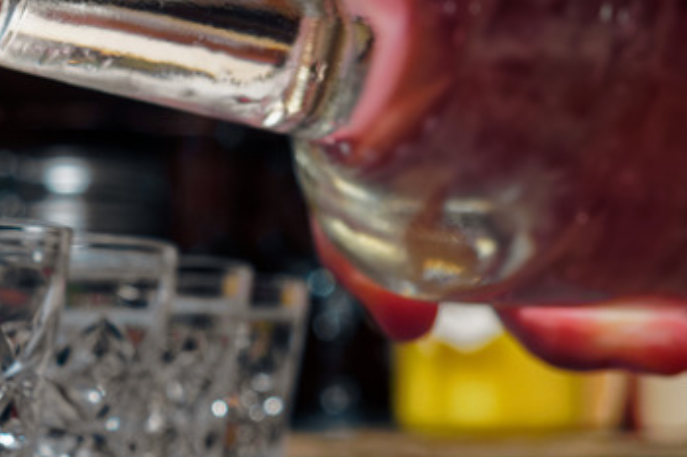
- What distance separates the yellow container @ <481, 381> from the camera? Reply in plain English.
- Roughly 119.3 centimeters from the viewpoint.
